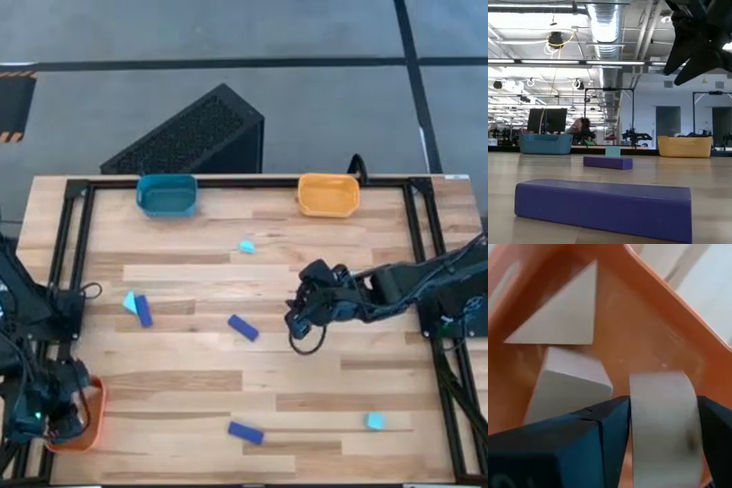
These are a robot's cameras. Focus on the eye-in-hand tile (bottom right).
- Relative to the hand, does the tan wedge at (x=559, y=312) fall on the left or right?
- left
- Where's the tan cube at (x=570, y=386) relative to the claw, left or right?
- left
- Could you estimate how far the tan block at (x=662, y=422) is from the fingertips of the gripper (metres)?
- approx. 0.017 m
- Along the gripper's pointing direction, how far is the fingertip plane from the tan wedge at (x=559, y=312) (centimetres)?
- approx. 4.0 cm
